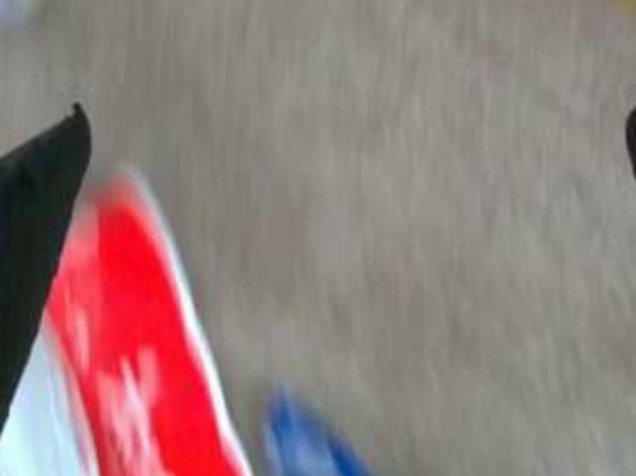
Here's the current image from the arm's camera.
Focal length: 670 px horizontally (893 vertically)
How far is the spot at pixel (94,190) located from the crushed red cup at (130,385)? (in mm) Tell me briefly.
~114 mm
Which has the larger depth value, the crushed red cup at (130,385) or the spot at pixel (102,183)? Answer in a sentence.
I'd go with the spot at pixel (102,183).
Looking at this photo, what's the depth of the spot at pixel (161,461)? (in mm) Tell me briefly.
Close to 339 mm.
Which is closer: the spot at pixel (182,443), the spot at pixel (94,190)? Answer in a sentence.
It's the spot at pixel (182,443).
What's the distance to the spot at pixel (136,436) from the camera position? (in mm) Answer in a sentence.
Its depth is about 337 mm.
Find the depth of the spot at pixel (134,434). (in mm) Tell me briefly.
Depth: 337 mm.
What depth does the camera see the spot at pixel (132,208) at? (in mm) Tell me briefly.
370 mm, roughly.
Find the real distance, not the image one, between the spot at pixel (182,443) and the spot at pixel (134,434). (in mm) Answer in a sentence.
My estimate is 24 mm.
